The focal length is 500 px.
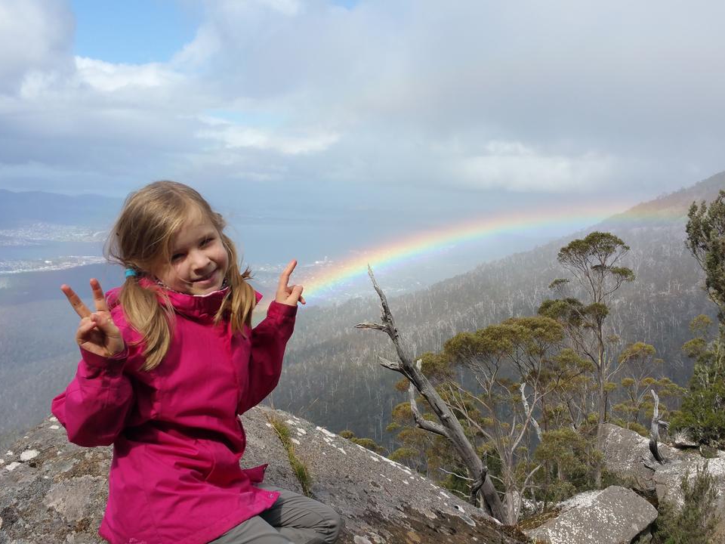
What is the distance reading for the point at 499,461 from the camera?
25.4 m

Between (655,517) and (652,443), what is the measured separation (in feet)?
27.5

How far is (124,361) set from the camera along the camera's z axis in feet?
7.09

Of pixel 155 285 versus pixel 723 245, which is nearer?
pixel 155 285

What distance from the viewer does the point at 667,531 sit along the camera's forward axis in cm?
1078

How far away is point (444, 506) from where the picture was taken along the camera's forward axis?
5.14 m

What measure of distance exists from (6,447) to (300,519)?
3315 millimetres

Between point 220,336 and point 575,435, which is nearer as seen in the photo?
point 220,336

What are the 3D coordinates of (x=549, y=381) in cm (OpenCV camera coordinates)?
(998, 582, 2618)

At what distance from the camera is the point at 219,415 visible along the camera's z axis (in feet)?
8.32

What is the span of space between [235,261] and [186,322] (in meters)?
0.46

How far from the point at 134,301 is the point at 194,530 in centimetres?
109

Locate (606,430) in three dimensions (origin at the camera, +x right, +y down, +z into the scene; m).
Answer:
(12.09, 7.85, 24.26)

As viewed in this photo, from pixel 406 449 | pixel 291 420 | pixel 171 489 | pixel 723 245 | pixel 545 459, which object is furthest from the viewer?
pixel 406 449

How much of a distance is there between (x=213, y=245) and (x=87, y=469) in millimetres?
2521

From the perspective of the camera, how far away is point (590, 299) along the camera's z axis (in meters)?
28.8

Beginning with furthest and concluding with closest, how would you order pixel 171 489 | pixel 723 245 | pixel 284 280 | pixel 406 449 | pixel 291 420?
pixel 406 449 → pixel 723 245 → pixel 291 420 → pixel 284 280 → pixel 171 489

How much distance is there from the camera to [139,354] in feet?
7.47

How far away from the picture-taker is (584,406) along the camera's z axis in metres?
28.3

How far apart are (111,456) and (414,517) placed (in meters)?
2.68

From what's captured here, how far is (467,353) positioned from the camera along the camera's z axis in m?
22.0

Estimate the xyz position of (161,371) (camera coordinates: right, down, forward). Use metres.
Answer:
(-0.95, 0.47, 2.39)

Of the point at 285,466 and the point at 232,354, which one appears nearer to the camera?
the point at 232,354
